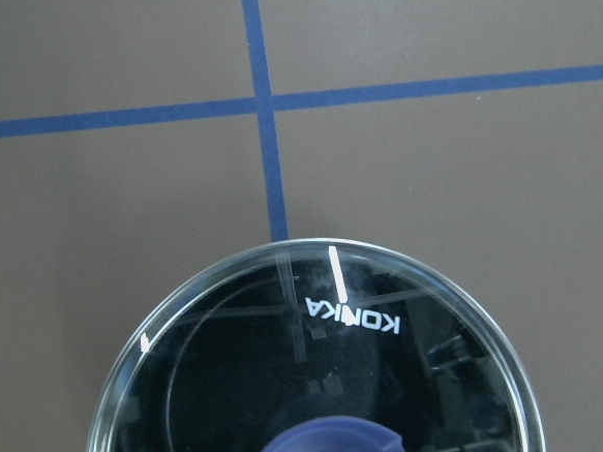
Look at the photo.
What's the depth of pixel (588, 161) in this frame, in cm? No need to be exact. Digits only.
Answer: 30
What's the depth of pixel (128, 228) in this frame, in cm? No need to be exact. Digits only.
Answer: 28
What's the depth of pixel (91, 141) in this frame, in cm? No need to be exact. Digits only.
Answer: 28
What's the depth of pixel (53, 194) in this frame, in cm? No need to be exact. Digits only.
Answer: 27
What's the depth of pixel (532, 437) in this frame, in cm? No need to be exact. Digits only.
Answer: 20
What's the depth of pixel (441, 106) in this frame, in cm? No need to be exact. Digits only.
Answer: 30
